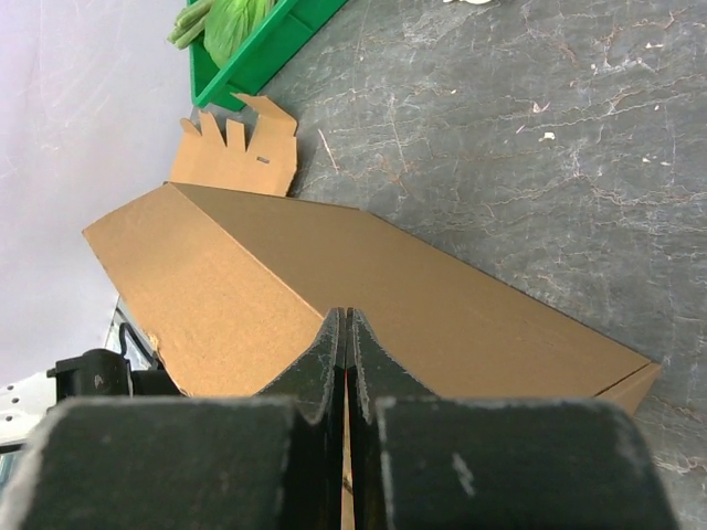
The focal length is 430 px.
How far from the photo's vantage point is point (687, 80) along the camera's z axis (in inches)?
9.97

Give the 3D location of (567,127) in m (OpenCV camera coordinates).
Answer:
(0.149, -0.096, 0.296)

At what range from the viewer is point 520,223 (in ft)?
1.011

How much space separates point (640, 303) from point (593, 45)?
177 millimetres

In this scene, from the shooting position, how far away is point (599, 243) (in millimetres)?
272

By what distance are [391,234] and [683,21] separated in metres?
0.228

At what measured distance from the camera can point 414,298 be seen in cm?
22.5

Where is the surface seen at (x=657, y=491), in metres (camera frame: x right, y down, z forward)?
(0.022, 0.016, 0.030)

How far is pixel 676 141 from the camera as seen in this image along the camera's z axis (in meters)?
0.252

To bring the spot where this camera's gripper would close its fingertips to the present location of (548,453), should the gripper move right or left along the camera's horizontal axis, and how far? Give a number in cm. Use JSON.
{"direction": "right", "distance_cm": 1.7}

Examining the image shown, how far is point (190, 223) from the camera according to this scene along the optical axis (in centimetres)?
23.8

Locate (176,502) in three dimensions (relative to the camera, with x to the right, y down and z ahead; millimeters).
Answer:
(-12, 16, 30)

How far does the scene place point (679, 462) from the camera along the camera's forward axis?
229mm

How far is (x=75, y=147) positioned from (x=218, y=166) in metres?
0.268

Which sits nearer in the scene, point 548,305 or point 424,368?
point 424,368

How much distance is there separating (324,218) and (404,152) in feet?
0.377

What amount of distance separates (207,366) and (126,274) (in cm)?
8.8

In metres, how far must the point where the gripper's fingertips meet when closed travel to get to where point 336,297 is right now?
0.044

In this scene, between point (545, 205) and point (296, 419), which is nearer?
point (296, 419)

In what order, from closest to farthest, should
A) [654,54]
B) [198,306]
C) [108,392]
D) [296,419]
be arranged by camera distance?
1. [296,419]
2. [198,306]
3. [654,54]
4. [108,392]

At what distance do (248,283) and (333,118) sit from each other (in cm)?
32.0

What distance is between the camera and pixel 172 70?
2.446ft

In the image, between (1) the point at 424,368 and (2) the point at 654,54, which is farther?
(2) the point at 654,54

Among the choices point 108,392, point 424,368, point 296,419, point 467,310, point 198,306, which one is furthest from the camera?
point 108,392

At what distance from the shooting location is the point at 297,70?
20.67 inches

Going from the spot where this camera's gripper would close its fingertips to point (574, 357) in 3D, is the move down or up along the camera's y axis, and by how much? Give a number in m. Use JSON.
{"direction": "down", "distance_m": 0.028}

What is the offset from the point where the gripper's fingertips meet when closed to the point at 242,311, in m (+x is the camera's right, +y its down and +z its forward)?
(-0.044, 0.001, 0.034)
